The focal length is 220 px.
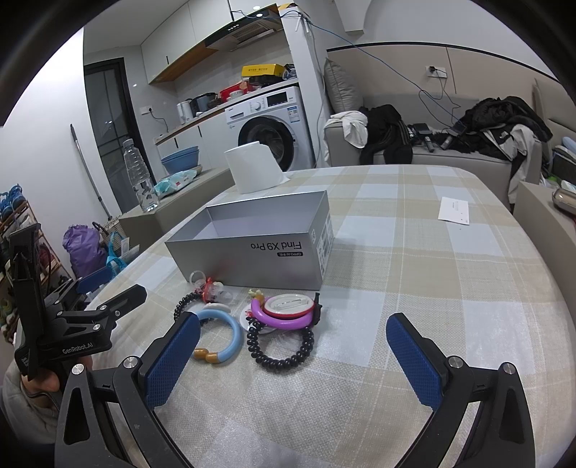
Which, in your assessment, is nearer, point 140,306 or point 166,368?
point 166,368

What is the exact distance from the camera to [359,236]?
27.2 cm

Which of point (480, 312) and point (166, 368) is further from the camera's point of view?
point (480, 312)

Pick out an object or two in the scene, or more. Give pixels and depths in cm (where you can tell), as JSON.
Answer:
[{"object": "empty grey box", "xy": [252, 248], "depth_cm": 20.0}, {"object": "red charm", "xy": [207, 289], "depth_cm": 21.3}, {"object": "purple bangle", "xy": [287, 324]}, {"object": "blue bangle", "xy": [223, 337]}]

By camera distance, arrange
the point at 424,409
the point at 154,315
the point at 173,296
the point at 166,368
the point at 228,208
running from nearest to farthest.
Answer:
the point at 166,368 → the point at 424,409 → the point at 154,315 → the point at 173,296 → the point at 228,208

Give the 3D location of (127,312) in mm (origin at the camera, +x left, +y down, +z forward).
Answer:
(144, 54, 146)

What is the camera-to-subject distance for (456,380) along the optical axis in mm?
49

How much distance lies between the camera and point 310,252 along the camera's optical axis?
18.5 cm

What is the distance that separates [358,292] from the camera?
196 mm

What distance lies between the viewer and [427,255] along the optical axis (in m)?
0.212

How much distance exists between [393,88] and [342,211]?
1.620 m

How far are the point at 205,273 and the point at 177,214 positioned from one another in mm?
377

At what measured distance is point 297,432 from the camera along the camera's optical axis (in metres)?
0.104

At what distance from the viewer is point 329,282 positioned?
0.216 metres

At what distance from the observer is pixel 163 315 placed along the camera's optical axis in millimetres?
221

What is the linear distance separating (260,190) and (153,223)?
0.978 ft

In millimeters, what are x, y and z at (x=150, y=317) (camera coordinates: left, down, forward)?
(176, 83, 221)

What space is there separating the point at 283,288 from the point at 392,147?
44.25 inches
